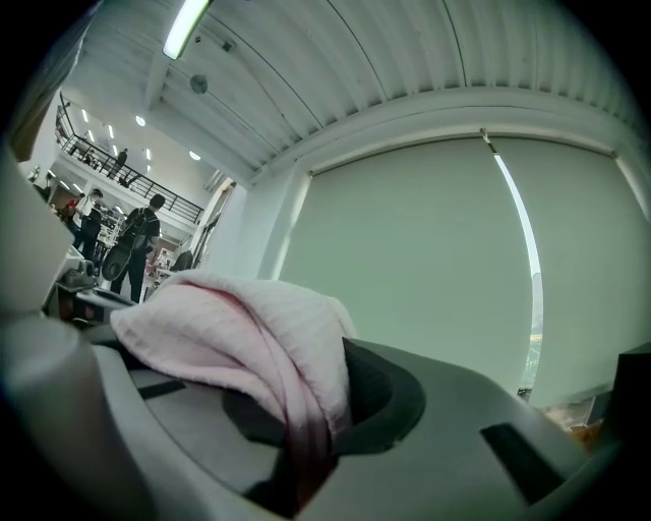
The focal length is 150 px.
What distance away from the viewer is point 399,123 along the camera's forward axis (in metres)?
1.001

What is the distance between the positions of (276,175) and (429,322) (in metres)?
2.233

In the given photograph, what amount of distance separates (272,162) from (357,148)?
127.0 cm

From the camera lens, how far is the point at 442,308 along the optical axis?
0.649 m

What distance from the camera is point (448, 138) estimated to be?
884mm

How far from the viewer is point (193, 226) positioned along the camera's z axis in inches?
203.34

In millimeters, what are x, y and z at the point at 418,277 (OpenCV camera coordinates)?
(499, 94, 770)

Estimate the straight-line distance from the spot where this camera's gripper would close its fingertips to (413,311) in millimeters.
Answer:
800

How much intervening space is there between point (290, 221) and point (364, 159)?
967mm

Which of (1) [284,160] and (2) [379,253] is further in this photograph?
(1) [284,160]

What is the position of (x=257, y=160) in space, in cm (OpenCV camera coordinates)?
(-107.7, -154.6, 201.6)

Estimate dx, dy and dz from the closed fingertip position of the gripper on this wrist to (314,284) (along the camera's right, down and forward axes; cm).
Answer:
(-8.8, 12.9, 103.1)

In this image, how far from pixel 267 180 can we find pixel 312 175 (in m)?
0.745

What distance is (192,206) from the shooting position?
5319 millimetres

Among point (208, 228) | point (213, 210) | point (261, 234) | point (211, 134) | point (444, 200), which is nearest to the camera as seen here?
point (444, 200)

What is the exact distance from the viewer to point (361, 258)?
1002 millimetres

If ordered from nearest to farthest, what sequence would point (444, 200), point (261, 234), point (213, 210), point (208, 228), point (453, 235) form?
point (453, 235)
point (444, 200)
point (261, 234)
point (208, 228)
point (213, 210)

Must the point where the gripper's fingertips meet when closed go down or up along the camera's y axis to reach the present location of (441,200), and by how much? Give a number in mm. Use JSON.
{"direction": "up", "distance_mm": 432}

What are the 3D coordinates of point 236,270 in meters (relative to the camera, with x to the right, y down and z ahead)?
(-0.968, 0.107, 1.496)

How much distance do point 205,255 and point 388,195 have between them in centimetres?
325.4

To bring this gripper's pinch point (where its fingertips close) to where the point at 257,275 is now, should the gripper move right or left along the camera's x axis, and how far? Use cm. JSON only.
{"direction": "left", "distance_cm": 57.5}

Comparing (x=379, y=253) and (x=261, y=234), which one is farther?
(x=261, y=234)

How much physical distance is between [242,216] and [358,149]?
174.1cm

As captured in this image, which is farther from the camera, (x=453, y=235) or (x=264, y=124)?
(x=264, y=124)

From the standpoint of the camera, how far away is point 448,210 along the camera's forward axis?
77.8cm

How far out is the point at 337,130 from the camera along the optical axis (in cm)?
129.2

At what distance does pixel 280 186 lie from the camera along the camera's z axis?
5.305 ft
